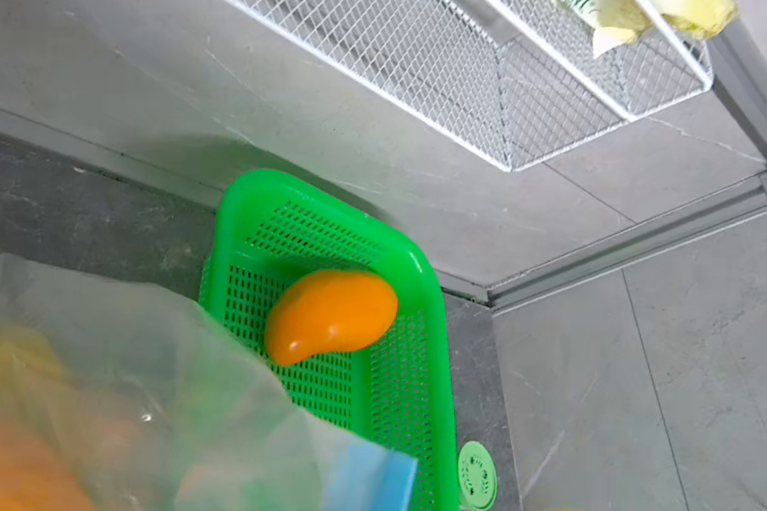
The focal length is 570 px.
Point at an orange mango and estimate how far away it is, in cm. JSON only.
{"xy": [336, 306], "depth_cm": 52.4}
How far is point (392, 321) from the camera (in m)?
0.62
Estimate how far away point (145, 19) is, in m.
0.41
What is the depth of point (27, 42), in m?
0.42
